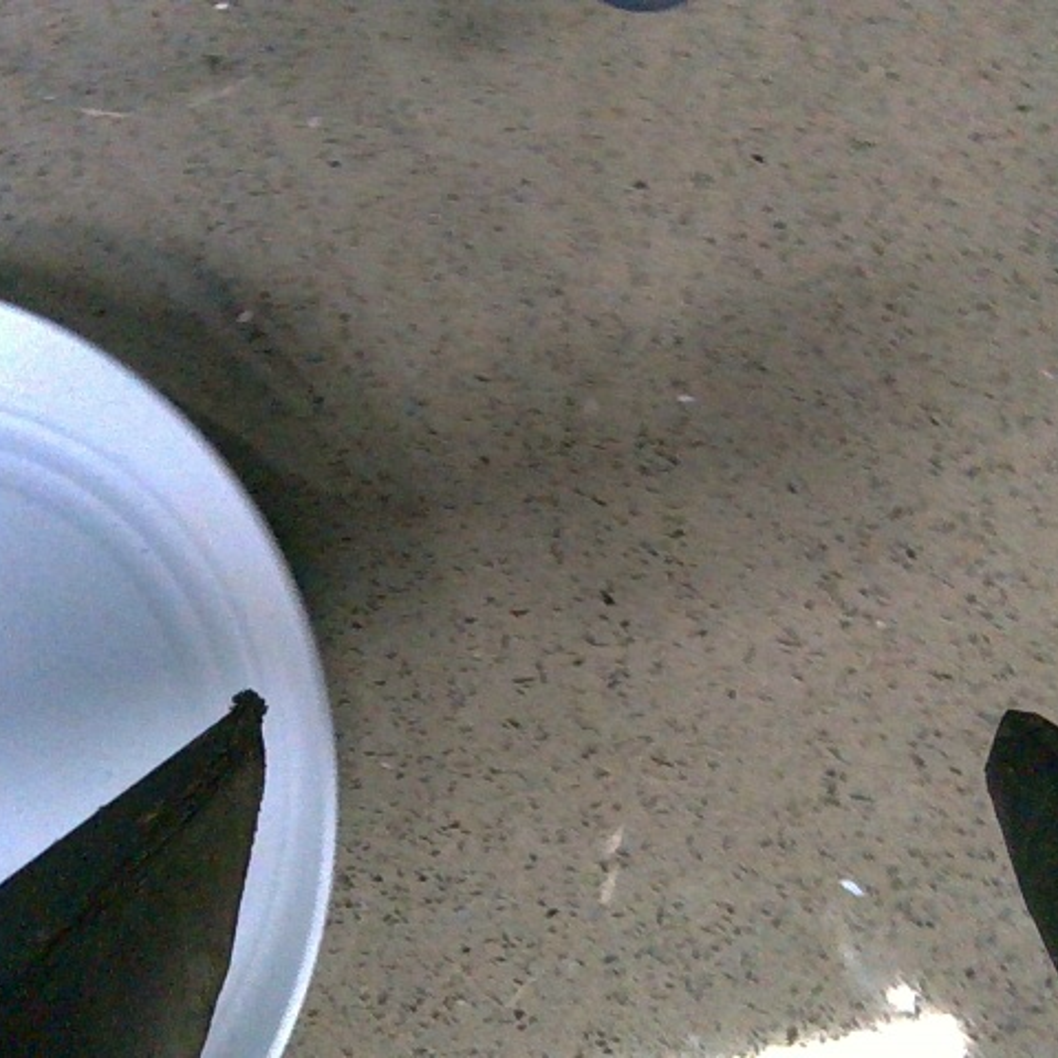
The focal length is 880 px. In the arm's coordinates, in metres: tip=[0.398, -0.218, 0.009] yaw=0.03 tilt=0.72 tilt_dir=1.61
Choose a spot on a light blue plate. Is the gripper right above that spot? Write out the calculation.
Light blue plate: pixel (16, 640)
Going straight down, the gripper lands at: (580, 723)
Offset right in the image ~ -0.130 m
Offset up in the image ~ 0.017 m
Image right, in the arm's axes = (cos(yaw), sin(yaw)) = (cos(0.03), sin(0.03)) = (1.000, 0.030)
Image up, in the arm's axes = (-sin(yaw), cos(yaw)) = (-0.030, 1.000)
Move = offset right * image right + offset up * image up = -0.130 * (1.000, 0.030) + 0.017 * (-0.030, 1.000) = (-0.131, 0.013) m
Goal = tip + move = (0.398, -0.218) + (-0.131, 0.013) = (0.267, -0.205) m
Length of the move = sqrt((-0.131)**2 + 0.013**2) = 0.132 m
Lined up (within 0.02 m)? 0.132 >= 0.02, so no
